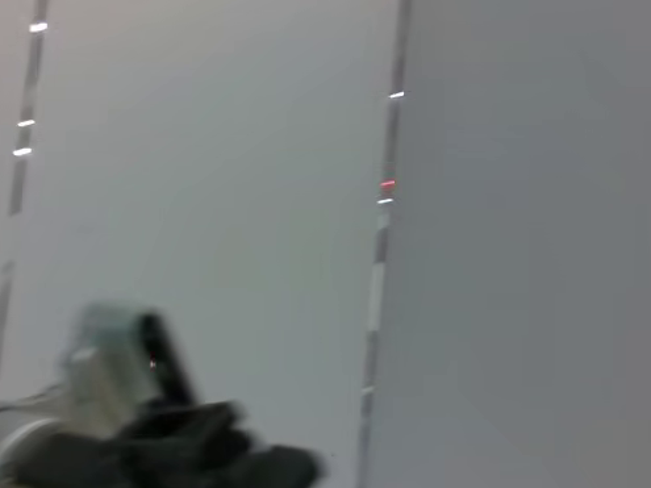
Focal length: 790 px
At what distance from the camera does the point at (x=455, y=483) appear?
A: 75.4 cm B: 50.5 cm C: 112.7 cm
A

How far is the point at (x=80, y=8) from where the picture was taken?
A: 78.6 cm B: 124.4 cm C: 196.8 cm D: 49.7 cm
A

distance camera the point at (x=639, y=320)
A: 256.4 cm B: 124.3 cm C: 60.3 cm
C

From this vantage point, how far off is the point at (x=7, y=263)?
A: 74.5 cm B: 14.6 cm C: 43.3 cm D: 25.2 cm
A

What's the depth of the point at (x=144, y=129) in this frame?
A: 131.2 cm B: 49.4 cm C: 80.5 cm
C

